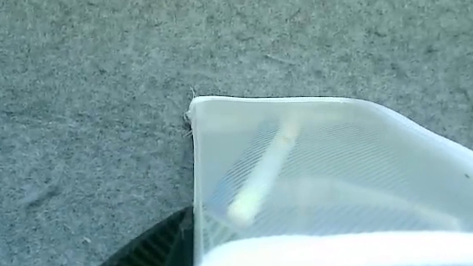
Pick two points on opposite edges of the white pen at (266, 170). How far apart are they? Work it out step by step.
True span: about 1.7 cm
Edge pixels: (255, 163), (277, 177)
Apparent span = sqrt((277 - 255)^2 + (177 - 163)^2) = 26 px
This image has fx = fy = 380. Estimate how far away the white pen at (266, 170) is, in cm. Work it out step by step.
Depth = focal length * true span / apparent span = 380 * 1.7 / 26 = 24.8 cm
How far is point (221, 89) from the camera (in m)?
0.281
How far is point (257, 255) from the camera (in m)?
0.098
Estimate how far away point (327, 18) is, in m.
0.285
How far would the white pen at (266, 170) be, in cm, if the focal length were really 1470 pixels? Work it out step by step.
Depth = focal length * true span / apparent span = 1470 * 1.7 / 26 = 96.1 cm
